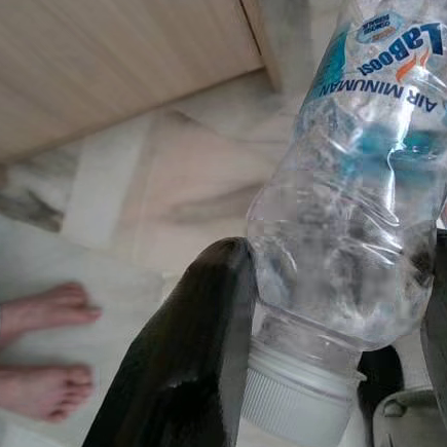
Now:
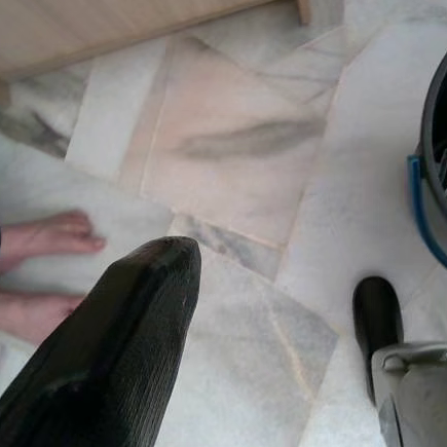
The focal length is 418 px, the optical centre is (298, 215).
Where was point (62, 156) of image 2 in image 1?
[57, 231]
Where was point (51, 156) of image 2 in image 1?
[47, 231]
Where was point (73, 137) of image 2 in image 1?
[67, 211]
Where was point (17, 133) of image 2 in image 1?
[15, 211]
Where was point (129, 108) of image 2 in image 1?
[119, 181]
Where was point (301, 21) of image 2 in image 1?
[273, 89]
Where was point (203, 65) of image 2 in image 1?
[186, 136]
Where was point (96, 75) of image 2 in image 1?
[86, 152]
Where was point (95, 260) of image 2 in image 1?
[91, 329]
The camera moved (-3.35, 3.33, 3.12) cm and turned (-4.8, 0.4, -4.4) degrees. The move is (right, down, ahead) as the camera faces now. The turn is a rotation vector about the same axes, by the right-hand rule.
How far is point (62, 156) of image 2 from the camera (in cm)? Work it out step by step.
In image 1: (57, 231)
Lens distortion: small
Corrected for the turn = (57, 231) rotated by (4.8, -0.4, 4.4) degrees = (53, 177)
Shift in y = 177 - 156 = 21 px
Pixels from centre = 177 - 215 = -38 px
Depth = (focal length * move down - pixels from centre * move ahead) / shift = (418 * 3.33 - (-38) * 3.12) / 21 = (1391.94 - (-118.56)) / 21 = 1510.5 / 21 = 71.9 cm
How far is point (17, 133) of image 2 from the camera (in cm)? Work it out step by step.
In image 1: (15, 211)
Lens distortion: small
Corrected for the turn = (15, 211) rotated by (4.8, -0.4, 4.4) degrees = (11, 154)
Shift in y = 154 - 133 = 21 px
Pixels from centre = 154 - 215 = -61 px
Depth = (focal length * move down - pixels from centre * move ahead) / shift = (418 * 3.33 - (-61) * 3.12) / 21 = (1391.94 - (-190.32)) / 21 = 1582.26 / 21 = 75.3 cm
